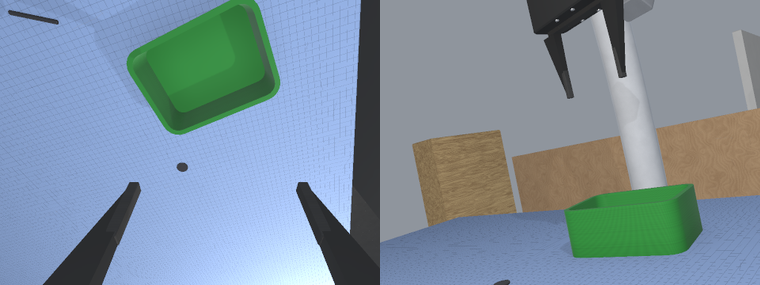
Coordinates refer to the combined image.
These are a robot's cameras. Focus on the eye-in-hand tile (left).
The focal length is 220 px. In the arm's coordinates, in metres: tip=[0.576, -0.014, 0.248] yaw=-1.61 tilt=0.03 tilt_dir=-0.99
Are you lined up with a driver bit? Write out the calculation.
Driver bit: at (33, 16)
Spot straight below the gripper: (215, 86)
Error right in the image ~ -0.216 m
Error up in the image ~ 0.086 m
Image right, in the arm's axes = (cos(yaw), sin(yaw)) = (cos(-1.61), sin(-1.61)) = (-0.039, -0.999)
Image up, in the arm's axes = (-sin(yaw), cos(yaw)) = (0.999, -0.039)
Move = error right * image right + error up * image up = -0.216 * (-0.039, -0.999) + 0.086 * (0.999, -0.039) = (0.094, 0.212) m
Target = tip + move = (0.576, -0.014) + (0.094, 0.212) = (0.670, 0.198) m
Length of the move = sqrt(0.094**2 + 0.212**2) = 0.232 m
Lined up (within 0.02 m)? 0.232 >= 0.02, so no
